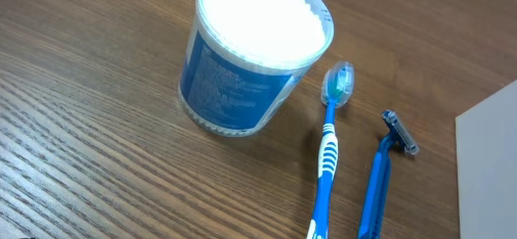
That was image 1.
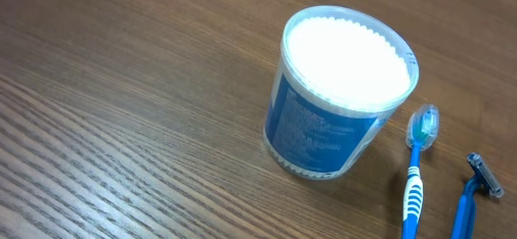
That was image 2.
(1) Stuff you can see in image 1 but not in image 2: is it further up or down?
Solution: down
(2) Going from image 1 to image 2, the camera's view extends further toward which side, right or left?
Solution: left
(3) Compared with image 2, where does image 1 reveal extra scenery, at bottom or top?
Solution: bottom
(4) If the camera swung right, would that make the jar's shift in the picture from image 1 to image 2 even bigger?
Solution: no
